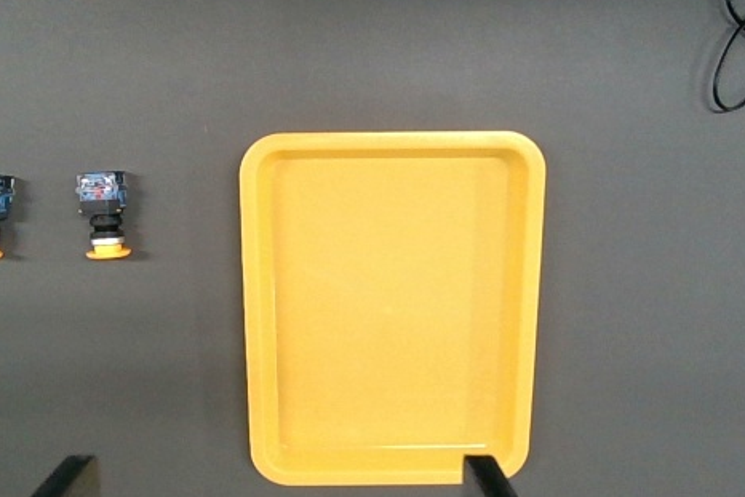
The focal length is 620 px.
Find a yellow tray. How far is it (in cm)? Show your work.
Position in the image: (394, 307)
Edge pixels: (392, 134), (395, 485)
Span in the image = sqrt((395 - 392)^2 + (485 - 134)^2) = 351 px
True span: about 33.4 cm
Depth = focal length * true span / span in the image = 620 * 33.4 / 351 = 59.0 cm
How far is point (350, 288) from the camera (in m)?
0.585
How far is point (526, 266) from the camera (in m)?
0.557
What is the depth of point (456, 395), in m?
0.605
